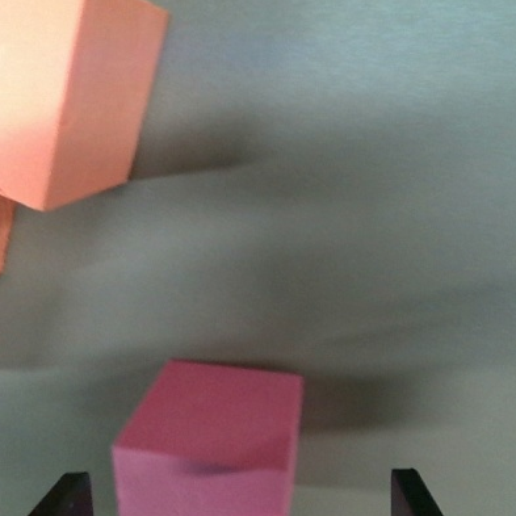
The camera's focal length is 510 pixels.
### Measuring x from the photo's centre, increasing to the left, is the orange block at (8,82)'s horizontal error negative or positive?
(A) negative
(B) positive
(B)

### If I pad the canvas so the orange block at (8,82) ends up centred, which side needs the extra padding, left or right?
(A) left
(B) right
(A)

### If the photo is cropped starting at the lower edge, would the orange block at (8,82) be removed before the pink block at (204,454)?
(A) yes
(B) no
(B)

